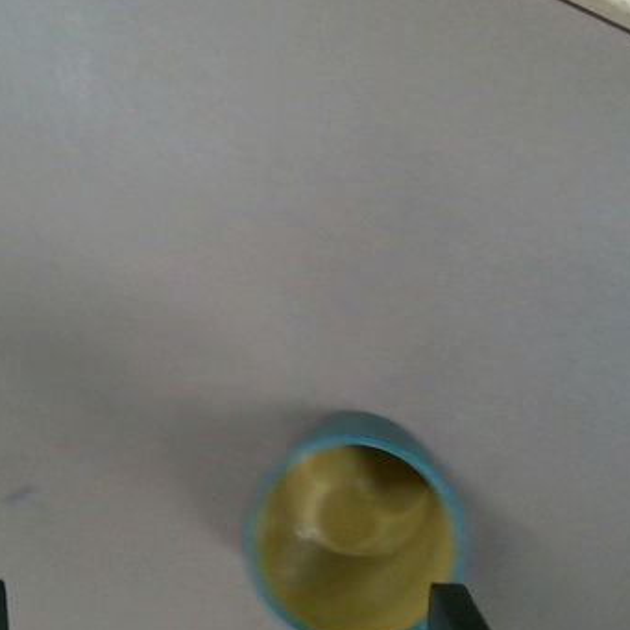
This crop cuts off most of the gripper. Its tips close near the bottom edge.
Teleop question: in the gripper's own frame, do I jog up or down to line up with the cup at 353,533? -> down
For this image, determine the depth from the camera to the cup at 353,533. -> 36.0 centimetres
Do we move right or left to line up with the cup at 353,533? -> right
